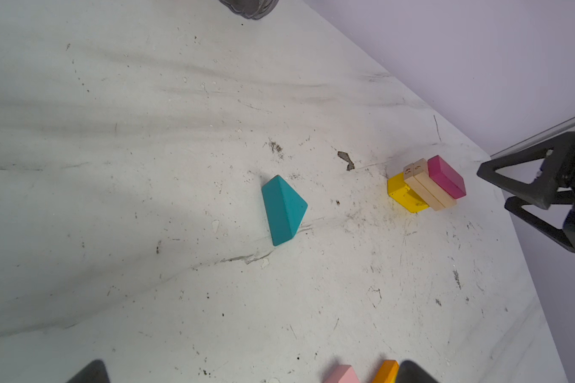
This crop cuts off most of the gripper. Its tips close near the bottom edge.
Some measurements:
**Question:** How far are the gripper fingertips from the teal triangle in cm?
**Answer:** 17.8

